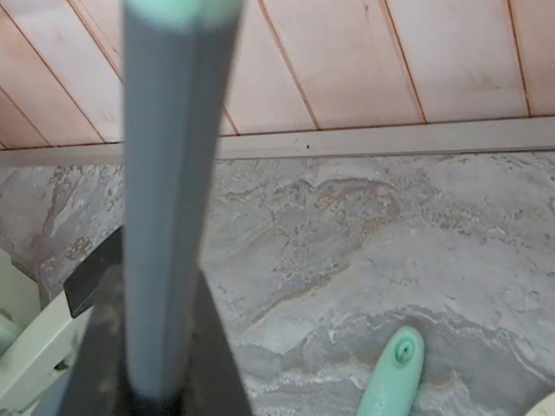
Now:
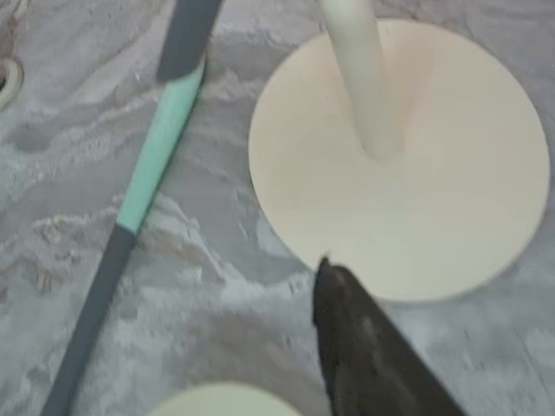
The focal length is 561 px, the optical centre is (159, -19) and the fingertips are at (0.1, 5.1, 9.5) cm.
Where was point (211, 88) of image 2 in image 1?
[433, 396]
